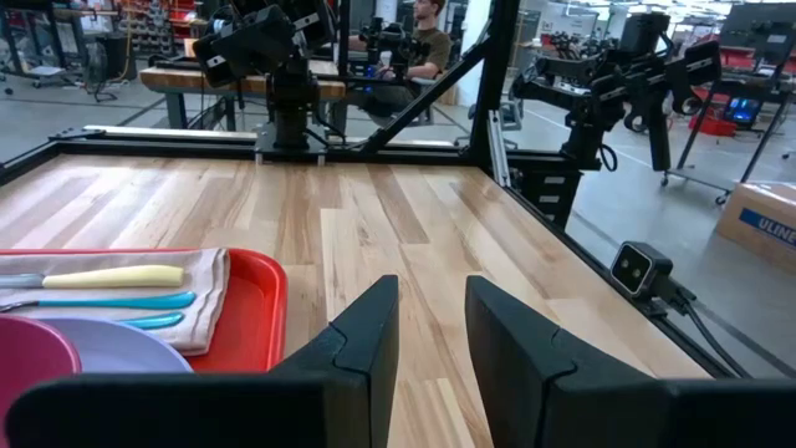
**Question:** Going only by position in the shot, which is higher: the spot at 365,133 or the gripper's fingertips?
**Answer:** the spot at 365,133

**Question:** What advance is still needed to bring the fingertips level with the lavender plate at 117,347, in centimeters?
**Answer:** 12.5cm

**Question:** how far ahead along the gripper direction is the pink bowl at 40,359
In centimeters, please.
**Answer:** 6.6cm

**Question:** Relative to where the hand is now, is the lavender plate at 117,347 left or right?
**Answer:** left

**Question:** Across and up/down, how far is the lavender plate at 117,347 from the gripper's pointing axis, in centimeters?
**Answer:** 20.0cm to the left; 11.1cm down

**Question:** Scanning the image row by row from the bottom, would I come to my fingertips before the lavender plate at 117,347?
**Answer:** no

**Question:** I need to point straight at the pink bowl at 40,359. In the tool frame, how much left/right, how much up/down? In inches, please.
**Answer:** 7.4in to the left; 2.9in down

